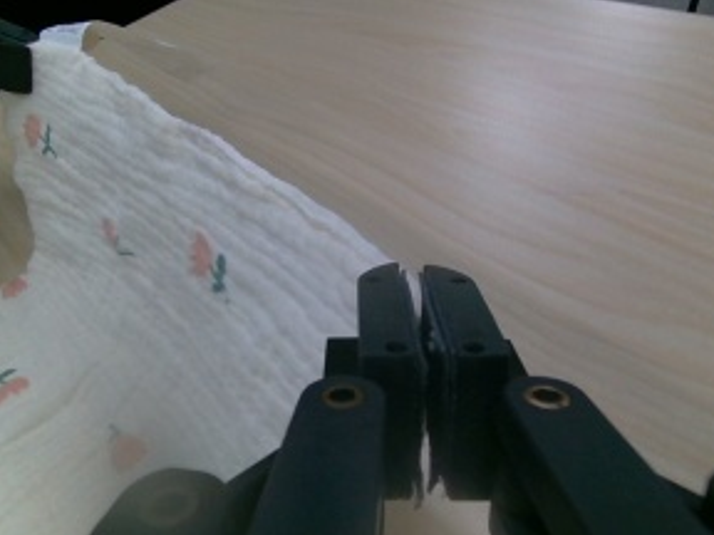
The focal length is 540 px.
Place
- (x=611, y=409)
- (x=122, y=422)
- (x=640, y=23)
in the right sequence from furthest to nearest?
(x=640, y=23) → (x=122, y=422) → (x=611, y=409)

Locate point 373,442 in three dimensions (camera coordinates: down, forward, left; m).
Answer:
(0.020, 0.060, -0.002)

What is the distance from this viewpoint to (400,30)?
41.3 cm

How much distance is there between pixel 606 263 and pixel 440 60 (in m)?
0.206

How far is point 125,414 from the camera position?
0.732 feet

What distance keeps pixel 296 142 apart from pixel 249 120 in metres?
0.053

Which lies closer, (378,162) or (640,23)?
(378,162)

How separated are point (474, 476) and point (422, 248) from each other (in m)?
0.182

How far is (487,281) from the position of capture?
0.233 m

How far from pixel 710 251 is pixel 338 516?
8.90 inches

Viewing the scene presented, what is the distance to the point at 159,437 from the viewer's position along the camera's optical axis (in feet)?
0.693

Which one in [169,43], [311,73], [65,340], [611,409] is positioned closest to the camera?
[611,409]

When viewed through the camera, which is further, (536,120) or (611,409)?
(536,120)

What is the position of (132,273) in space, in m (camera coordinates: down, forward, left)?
(0.003, 0.251, 0.104)

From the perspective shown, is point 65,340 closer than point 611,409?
No

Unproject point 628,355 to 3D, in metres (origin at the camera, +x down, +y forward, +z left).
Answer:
(0.033, 0.196, -0.100)

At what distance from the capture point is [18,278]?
30.2 cm

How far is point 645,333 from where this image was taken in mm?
200

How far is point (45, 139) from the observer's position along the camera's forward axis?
256 millimetres

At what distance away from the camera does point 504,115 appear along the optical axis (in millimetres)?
312

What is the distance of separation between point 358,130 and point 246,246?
0.172 meters

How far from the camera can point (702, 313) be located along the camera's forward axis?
7.90 inches

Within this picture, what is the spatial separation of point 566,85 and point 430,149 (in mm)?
93
